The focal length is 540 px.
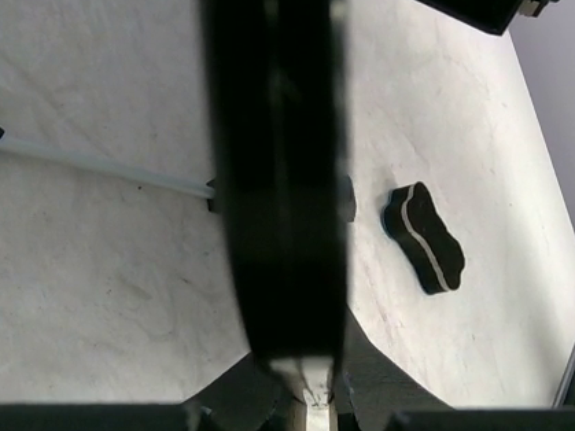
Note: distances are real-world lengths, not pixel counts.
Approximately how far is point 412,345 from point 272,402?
255mm

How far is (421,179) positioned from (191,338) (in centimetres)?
23.3

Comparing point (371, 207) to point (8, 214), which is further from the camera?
point (371, 207)

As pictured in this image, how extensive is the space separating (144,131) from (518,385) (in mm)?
360

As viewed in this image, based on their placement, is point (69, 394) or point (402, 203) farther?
point (402, 203)

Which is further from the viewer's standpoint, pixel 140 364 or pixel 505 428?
pixel 140 364

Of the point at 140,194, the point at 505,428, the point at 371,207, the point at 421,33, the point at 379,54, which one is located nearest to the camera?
the point at 505,428

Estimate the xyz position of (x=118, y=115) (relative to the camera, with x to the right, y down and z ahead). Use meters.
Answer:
(-0.062, -0.036, 0.205)

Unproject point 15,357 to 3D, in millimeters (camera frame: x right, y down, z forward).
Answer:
(-78, 41, 156)

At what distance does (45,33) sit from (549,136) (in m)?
0.698

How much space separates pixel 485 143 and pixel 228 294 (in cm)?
35.7

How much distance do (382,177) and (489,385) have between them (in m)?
0.177

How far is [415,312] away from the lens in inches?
12.85

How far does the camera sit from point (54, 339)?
165 millimetres

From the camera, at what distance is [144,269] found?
19.5 cm

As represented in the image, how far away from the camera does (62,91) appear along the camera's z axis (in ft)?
0.627

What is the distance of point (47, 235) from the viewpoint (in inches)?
6.82

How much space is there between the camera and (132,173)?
20.3 centimetres

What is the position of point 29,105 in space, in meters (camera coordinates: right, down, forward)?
(-0.083, -0.035, 0.181)

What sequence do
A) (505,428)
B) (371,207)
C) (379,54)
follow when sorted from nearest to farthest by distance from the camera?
(505,428), (371,207), (379,54)

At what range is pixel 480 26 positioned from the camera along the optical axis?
0.899 ft

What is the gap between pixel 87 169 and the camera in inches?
7.47

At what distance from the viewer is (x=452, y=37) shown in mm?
497
